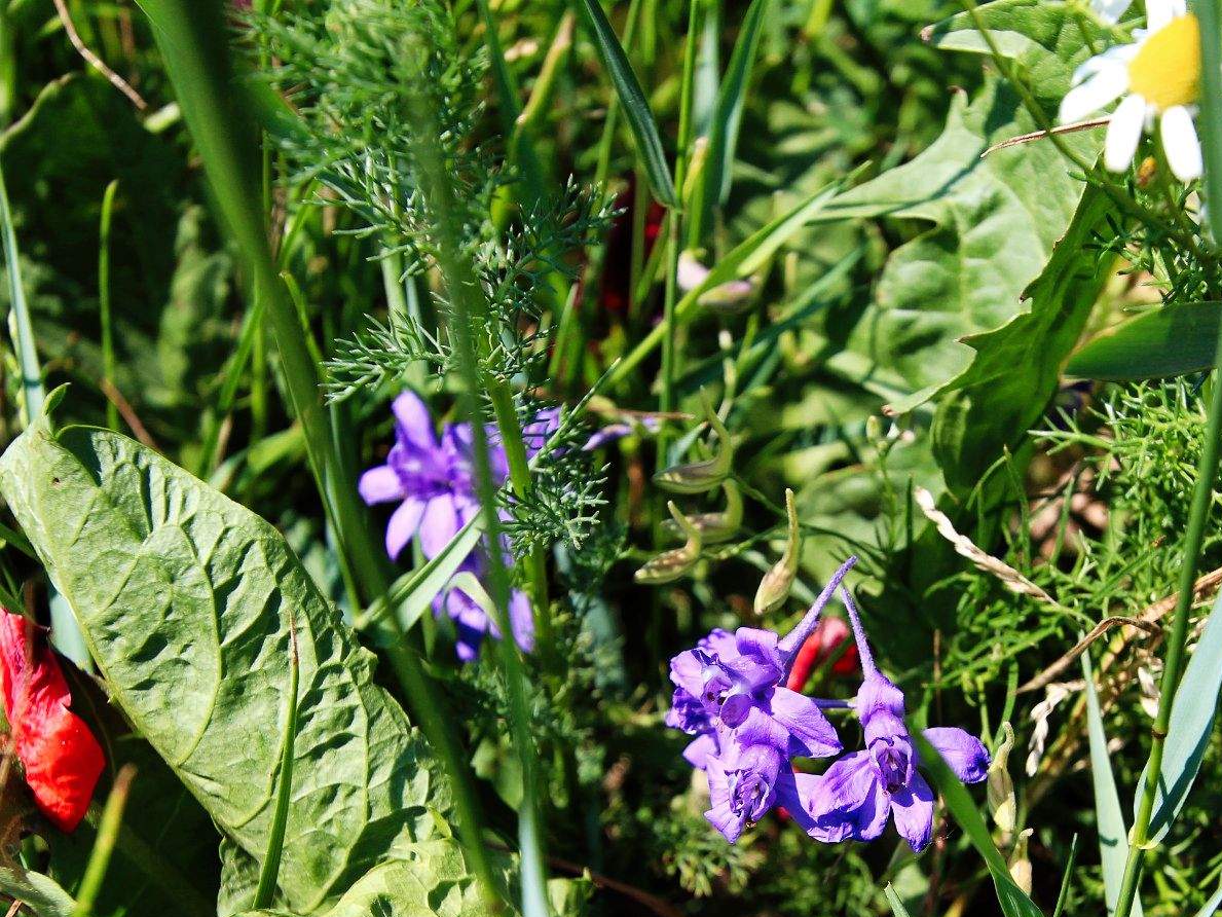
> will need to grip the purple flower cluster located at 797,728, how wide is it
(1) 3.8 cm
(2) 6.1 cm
(1)
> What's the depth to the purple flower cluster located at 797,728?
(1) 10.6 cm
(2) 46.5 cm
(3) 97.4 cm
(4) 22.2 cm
(4)
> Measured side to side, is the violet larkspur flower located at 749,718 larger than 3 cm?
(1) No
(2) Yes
(1)
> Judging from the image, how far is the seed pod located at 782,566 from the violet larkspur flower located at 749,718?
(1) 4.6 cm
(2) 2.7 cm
(2)
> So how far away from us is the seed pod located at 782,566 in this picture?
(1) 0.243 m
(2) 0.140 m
(1)
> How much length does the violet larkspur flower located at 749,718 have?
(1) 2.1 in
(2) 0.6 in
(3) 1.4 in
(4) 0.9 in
(3)
